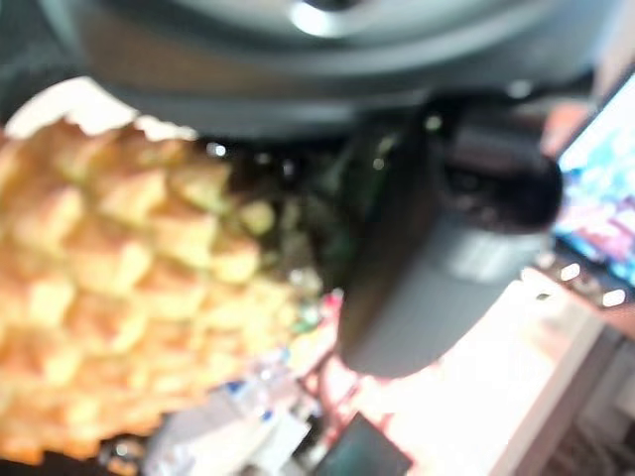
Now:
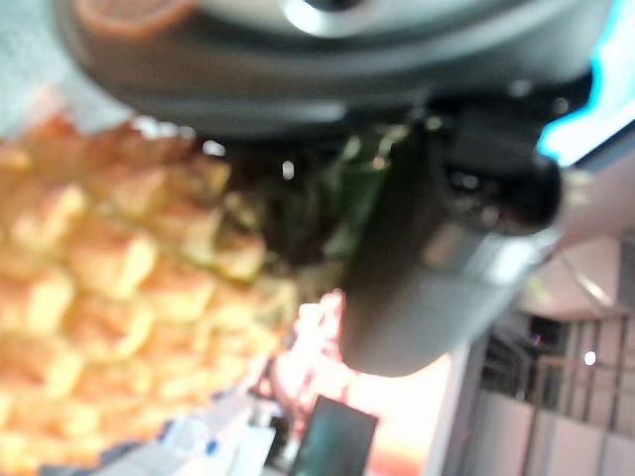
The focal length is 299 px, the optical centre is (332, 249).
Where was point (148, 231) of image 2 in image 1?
moved
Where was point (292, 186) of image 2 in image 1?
moved
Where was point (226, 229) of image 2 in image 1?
moved
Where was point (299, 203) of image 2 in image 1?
moved
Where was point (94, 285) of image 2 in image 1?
moved
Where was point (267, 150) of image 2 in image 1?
on the gripper
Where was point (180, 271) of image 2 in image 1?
moved
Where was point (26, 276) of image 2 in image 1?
moved
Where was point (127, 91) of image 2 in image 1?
on the gripper
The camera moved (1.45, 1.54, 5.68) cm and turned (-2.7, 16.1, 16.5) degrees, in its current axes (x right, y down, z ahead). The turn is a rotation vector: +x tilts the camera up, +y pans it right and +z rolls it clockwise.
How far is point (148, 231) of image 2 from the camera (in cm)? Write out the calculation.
Match in image 1: it moved, so can't triangulate
Estimated depth ~ 7.7 cm
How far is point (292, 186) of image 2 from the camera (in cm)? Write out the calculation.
Match in image 1: it moved, so can't triangulate
Estimated depth ~ 9.1 cm
